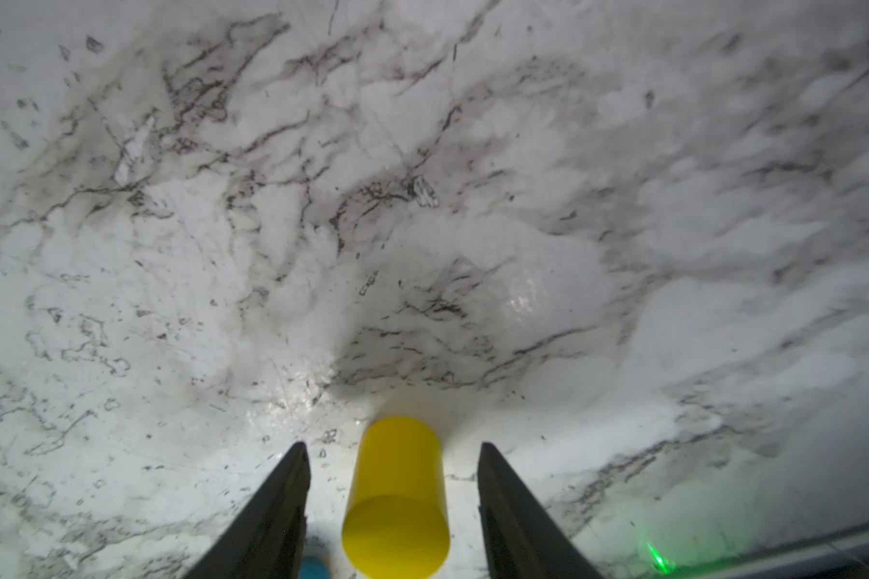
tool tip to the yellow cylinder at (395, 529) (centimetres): 1.6
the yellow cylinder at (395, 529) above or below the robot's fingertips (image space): below
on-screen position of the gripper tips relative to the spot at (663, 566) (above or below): above
